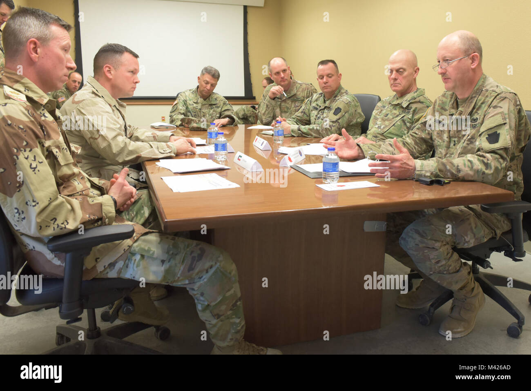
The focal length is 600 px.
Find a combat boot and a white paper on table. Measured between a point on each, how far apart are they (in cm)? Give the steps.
Combat boot: at (463, 308), depth ~ 246.6 cm
White paper on table: at (197, 182), depth ~ 219.8 cm
Offset across the image ~ 118.8 cm
Depth offset = 246.6 - 219.8 = 26.8 cm
Distance = sqrt(offset across the image**2 + depth offset**2) = sqrt(118.8**2 + 26.8**2) = 121.8 cm
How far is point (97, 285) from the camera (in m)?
1.90
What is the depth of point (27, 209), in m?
1.77
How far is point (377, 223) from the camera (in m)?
2.37
